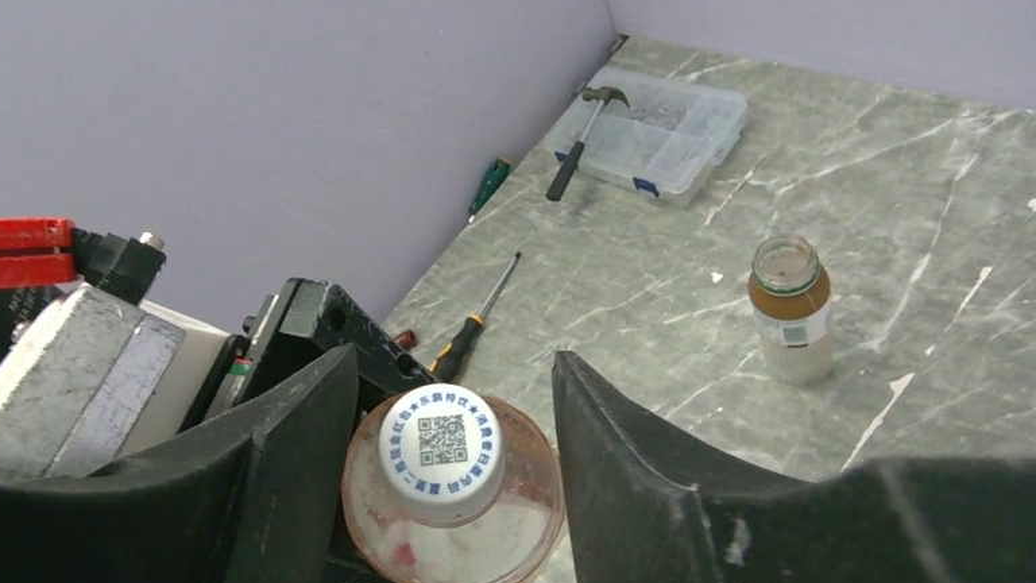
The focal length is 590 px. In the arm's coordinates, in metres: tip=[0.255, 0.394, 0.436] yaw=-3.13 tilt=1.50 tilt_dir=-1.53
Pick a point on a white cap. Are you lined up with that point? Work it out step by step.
White cap: pixel (441, 437)
Spot straight below the gripper: (516, 411)
Gap right in the picture ≈ 0.000 m
Gap up in the picture ≈ -0.022 m
Picture right, in the arm's axes = (cos(yaw), sin(yaw)) = (cos(-3.13), sin(-3.13)) = (-1.000, -0.012)
Picture up, in the arm's axes = (-sin(yaw), cos(yaw)) = (0.012, -1.000)
Move = gap right * picture right + gap up * picture up = 0.000 * (-1.000, -0.012) + (-0.022) * (0.012, -1.000) = (0.000, 0.022) m
Goal = tip + move = (0.255, 0.394) + (0.000, 0.022) = (0.255, 0.416) m
Length of the move = sqrt(0.000^2 + 0.022^2) = 0.022 m
Lined up (within 0.02 m)? 0.022 >= 0.02, so no
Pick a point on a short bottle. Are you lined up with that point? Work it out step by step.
Short bottle: pixel (791, 288)
Spot straight below the gripper: (516, 411)
Gap right in the picture ≈ 0.098 m
Gap up in the picture ≈ 0.154 m
Picture right, in the arm's axes = (cos(yaw), sin(yaw)) = (cos(-3.13), sin(-3.13)) = (-1.000, -0.012)
Picture up, in the arm's axes = (-sin(yaw), cos(yaw)) = (0.012, -1.000)
Move = gap right * picture right + gap up * picture up = 0.098 * (-1.000, -0.012) + 0.154 * (0.012, -1.000) = (-0.096, -0.155) m
Goal = tip + move = (0.255, 0.394) + (-0.096, -0.155) = (0.159, 0.239) m
Length of the move = sqrt((-0.096)^2 + (-0.155)^2) = 0.182 m
Lined up (within 0.02 m)? 0.182 >= 0.02, so no
